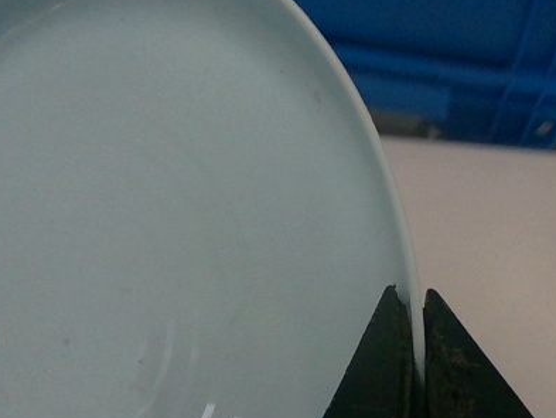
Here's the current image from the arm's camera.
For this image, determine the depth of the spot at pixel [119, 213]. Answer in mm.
139

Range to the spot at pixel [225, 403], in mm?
122

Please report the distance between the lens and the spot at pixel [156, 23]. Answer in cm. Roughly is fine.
14

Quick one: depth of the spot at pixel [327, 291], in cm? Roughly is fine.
11

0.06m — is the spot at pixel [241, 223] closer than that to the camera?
no

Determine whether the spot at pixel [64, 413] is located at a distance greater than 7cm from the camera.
yes

